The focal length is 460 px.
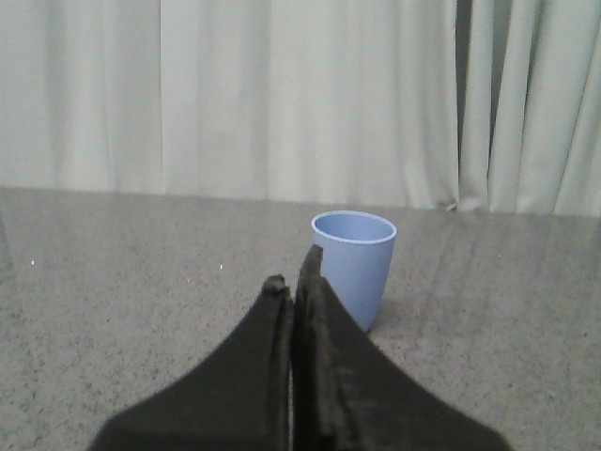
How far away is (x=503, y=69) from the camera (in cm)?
76.5

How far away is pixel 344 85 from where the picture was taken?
0.767 meters

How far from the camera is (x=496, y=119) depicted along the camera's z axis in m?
0.795

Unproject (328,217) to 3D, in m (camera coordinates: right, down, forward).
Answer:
(0.027, 0.013, 0.454)

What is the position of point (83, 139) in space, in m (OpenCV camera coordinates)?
(-0.371, -0.111, 0.790)

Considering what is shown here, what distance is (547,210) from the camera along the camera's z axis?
84.8 centimetres

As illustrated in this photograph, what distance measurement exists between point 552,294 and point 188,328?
419 millimetres

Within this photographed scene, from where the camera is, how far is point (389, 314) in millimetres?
484

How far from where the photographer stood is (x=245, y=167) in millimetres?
811

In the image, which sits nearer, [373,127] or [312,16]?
[312,16]

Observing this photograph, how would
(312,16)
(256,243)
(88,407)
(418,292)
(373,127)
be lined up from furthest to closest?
(373,127)
(312,16)
(256,243)
(418,292)
(88,407)

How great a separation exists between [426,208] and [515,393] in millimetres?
485

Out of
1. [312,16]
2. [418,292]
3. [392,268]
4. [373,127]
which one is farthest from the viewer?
[373,127]

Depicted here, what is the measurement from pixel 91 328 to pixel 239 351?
40.6 centimetres

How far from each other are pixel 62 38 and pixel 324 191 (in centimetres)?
49.4

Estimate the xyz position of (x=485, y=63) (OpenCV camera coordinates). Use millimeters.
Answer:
(299, -228, 750)

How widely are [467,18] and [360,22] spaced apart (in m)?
0.170

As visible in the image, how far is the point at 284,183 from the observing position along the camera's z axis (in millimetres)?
826

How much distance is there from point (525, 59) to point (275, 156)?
0.441 meters

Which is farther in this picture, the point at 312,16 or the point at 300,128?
the point at 300,128

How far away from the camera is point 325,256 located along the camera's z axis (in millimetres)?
406

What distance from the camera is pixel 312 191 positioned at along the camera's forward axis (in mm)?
832

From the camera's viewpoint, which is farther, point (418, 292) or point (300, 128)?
point (300, 128)
